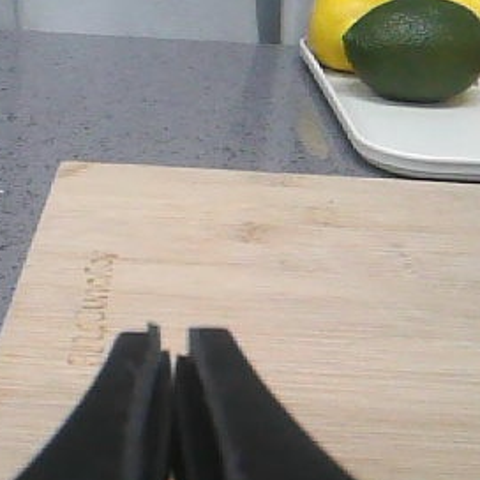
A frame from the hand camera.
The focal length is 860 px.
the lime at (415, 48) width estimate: 7.6 centimeters
